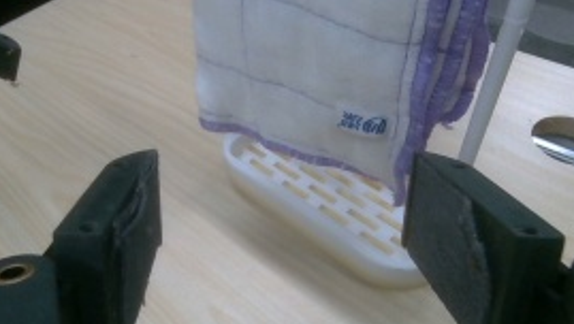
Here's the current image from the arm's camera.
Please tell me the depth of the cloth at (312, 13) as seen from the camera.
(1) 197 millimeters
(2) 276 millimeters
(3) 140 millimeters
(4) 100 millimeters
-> 1
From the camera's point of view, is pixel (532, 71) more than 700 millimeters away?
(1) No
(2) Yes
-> 1
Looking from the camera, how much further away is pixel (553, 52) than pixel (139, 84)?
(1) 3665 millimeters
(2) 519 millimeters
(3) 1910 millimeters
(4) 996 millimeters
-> 4
